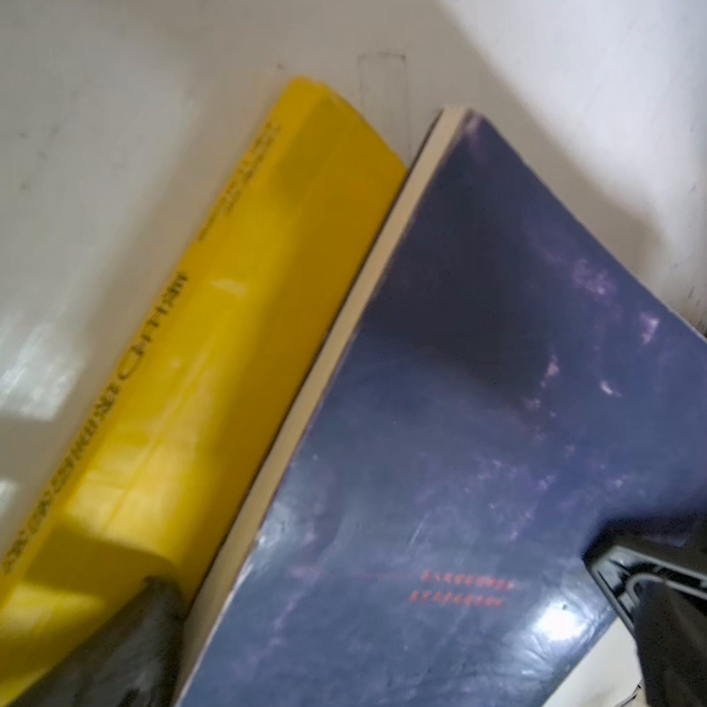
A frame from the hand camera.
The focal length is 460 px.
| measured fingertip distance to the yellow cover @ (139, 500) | 5.6 centimeters |
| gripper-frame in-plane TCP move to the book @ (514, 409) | right: 2.6 centimeters / up: 2.4 centimeters |
